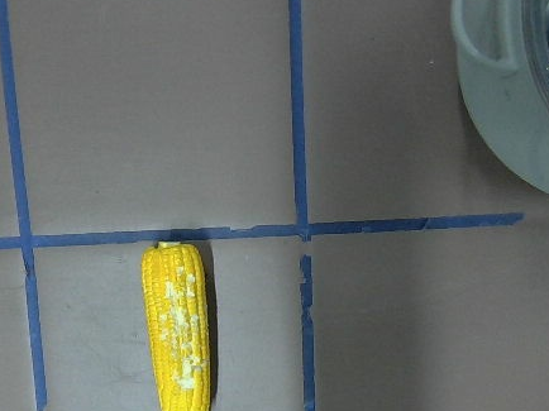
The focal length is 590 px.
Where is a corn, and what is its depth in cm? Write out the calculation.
Pixel: (173, 287)
Edges: (151, 351), (207, 347)
Apparent size = √((207 − 151)² + (351 − 347)²) = 56 px
Real size ≈ 4.6 cm
Distance from the camera = focal length × real size / apparent size = 590 × 4.6 / 56 = 48.5 cm
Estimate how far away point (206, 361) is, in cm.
48.0
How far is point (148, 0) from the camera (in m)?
0.470
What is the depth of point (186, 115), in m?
0.483
